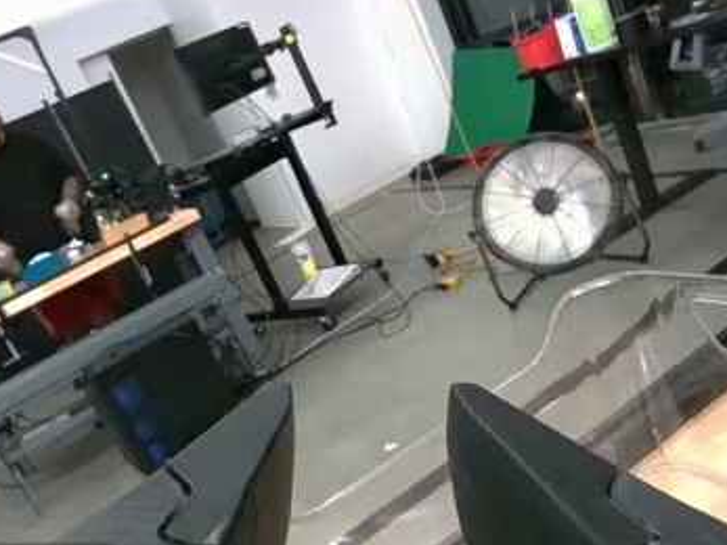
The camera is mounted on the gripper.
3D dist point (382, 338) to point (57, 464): 168 centimeters.
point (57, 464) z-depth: 314 centimeters.
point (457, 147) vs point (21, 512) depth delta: 277 centimeters.
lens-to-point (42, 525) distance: 263 centimeters.
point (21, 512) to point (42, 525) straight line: 25 centimeters.
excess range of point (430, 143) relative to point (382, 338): 243 centimeters.
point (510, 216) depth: 294 centimeters.
